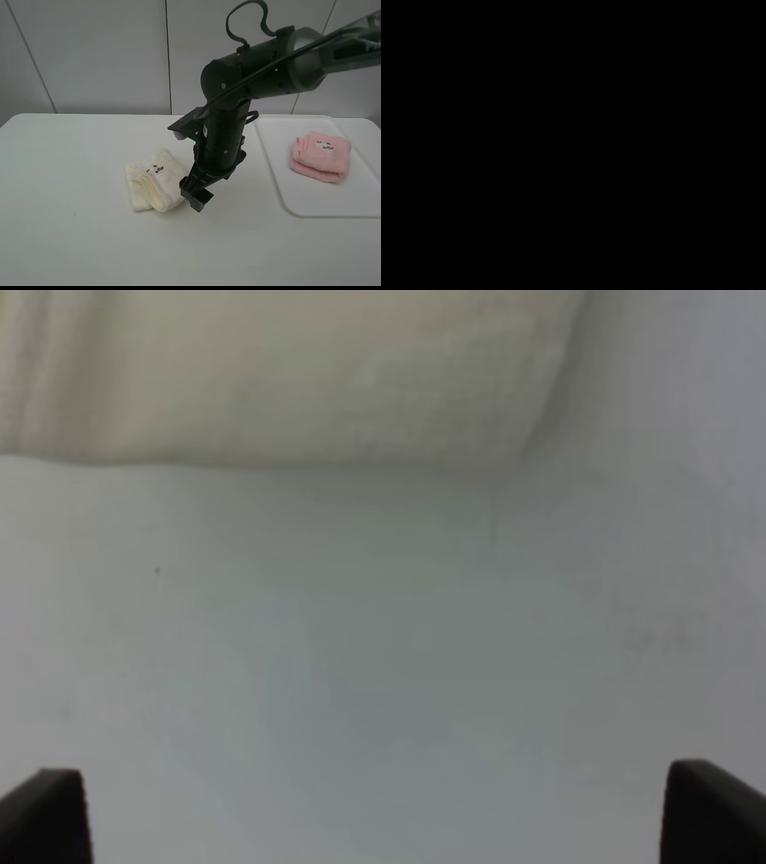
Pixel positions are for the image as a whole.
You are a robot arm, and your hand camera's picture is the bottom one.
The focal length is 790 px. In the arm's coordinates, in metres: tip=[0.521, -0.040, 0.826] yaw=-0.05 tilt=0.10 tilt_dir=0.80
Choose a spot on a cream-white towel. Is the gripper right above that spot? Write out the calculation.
Cream-white towel: pixel (260, 375)
Where the gripper would land: (329, 615)
Offset right in the image ≈ -0.015 m
Offset up in the image ≈ 0.060 m
Image right, in the arm's axes = (cos(yaw), sin(yaw)) = (cos(-0.05), sin(-0.05)) = (0.999, -0.050)
Image up, in the arm's axes = (-sin(yaw), cos(yaw)) = (0.050, 0.999)
Move = offset right * image right + offset up * image up = -0.015 * (0.999, -0.050) + 0.060 * (0.050, 0.999) = (-0.012, 0.061) m
Goal = tip + move = (0.521, -0.040) + (-0.012, 0.061) = (0.509, 0.021) m
Distance to move = sqrt((-0.012)^2 + 0.061^2) = 0.062 m
Lined up (within 0.02 m)? 0.062 >= 0.02, so no
